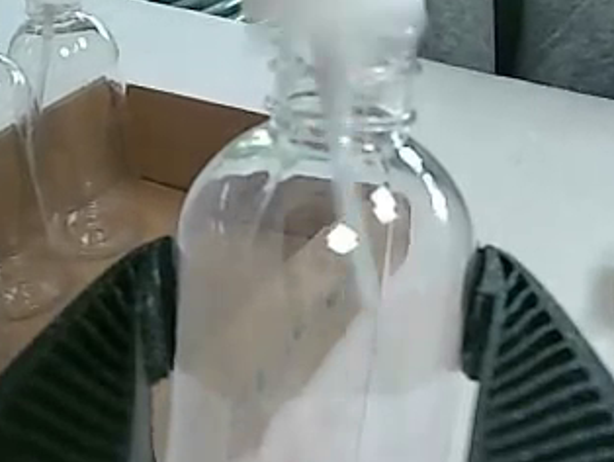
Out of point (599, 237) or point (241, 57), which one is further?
point (241, 57)

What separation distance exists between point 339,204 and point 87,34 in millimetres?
228

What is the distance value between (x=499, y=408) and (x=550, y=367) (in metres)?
0.010

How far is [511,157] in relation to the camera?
0.443 m

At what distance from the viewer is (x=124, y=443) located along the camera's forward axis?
9.5 cm

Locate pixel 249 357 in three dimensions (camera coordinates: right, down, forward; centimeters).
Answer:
(-0.8, 1.8, 12.5)

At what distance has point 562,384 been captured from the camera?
0.341 ft

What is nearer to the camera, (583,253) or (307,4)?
(307,4)

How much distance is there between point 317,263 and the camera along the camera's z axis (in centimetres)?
11.7

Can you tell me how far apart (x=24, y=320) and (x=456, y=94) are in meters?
0.284

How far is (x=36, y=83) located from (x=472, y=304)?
223mm

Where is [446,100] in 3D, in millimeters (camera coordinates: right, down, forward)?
(81, -76, 506)

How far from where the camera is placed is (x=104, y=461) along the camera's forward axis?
92mm

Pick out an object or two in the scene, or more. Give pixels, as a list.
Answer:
- clear bottle (300, 380)

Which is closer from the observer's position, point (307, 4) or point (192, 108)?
point (307, 4)

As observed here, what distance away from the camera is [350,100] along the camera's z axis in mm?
107

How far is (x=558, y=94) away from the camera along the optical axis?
0.500m

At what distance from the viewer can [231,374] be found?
0.127m
